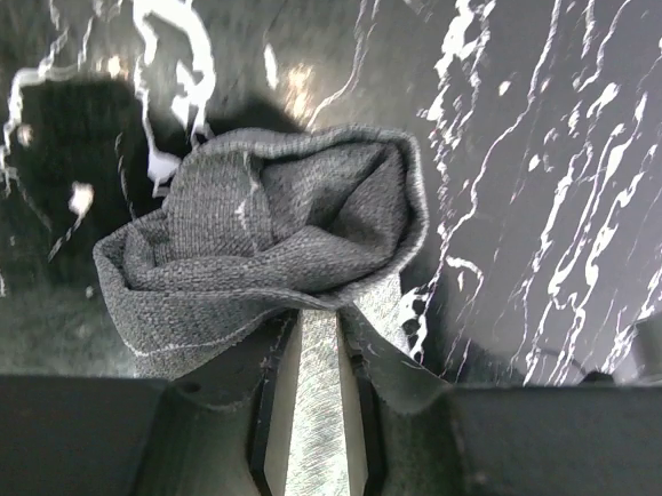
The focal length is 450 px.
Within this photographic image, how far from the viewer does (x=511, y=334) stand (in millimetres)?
273

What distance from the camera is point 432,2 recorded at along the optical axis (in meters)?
0.141

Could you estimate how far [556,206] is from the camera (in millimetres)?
238

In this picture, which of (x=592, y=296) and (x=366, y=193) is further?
(x=592, y=296)

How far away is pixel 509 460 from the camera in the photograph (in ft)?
0.102

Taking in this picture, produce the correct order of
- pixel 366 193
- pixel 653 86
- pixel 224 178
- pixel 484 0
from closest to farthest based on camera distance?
pixel 224 178 → pixel 366 193 → pixel 484 0 → pixel 653 86

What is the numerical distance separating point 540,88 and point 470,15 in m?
0.057

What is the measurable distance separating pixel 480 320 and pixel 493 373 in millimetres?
58

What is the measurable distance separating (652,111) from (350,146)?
0.234 meters

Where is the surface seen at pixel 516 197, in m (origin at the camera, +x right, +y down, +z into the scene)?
(0.088, -0.024, 0.214)

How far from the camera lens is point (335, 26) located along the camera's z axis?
12.6 cm

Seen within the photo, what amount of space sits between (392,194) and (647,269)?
34.4cm

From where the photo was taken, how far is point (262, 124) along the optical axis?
126 millimetres

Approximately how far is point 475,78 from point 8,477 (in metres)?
0.174

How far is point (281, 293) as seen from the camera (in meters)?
0.106

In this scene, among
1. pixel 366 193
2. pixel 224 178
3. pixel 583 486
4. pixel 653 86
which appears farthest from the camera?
pixel 653 86

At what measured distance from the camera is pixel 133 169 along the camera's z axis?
11.1 centimetres

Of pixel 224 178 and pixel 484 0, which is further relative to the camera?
pixel 484 0

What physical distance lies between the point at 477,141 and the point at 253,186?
116 millimetres

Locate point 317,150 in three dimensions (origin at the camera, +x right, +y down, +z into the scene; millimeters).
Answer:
(-3, -24, 109)

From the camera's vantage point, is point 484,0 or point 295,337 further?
point 484,0

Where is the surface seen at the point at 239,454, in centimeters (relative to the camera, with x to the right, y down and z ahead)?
(-1.2, 2.8, 6.0)

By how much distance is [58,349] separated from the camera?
119 millimetres
